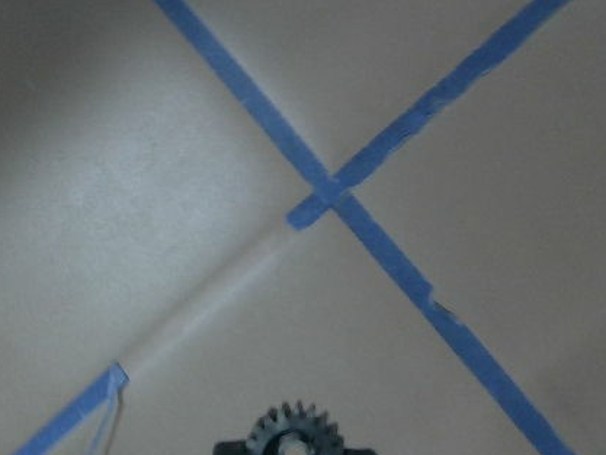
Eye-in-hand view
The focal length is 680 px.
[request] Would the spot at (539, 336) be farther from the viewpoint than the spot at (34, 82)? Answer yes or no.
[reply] No
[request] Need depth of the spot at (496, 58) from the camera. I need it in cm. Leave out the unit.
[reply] 26
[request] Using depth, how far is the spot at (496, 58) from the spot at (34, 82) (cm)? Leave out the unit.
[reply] 20
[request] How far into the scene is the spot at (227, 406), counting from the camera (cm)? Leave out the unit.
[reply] 29
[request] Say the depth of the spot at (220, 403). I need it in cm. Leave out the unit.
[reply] 29
